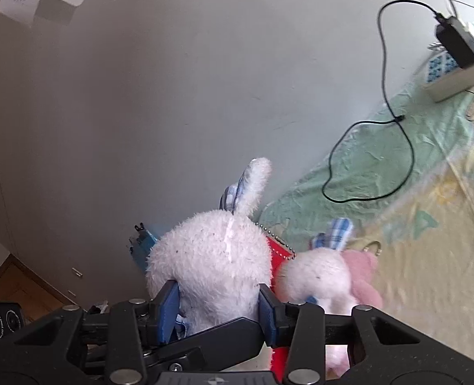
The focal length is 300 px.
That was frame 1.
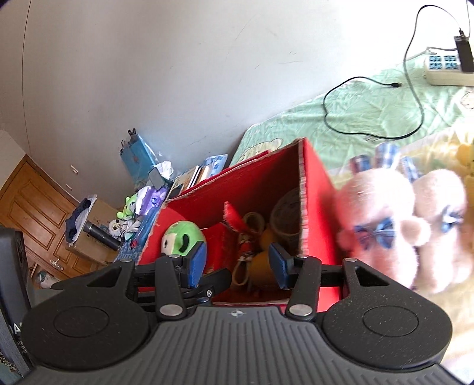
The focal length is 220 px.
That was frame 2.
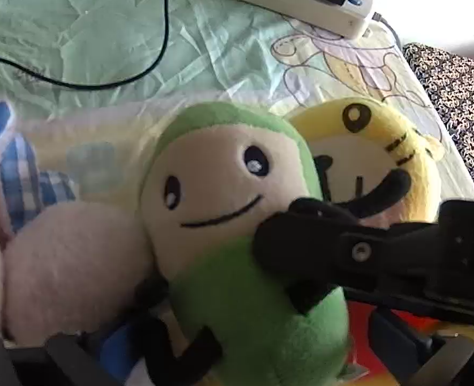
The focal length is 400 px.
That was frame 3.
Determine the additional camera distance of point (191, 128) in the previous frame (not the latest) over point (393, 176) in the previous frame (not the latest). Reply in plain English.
Around 64.0 cm deeper.
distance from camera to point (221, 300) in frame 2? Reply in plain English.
30.9 cm from the camera.
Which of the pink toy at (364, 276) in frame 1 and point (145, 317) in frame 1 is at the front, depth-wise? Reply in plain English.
Closer: point (145, 317) in frame 1
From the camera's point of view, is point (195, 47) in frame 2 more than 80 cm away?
nope
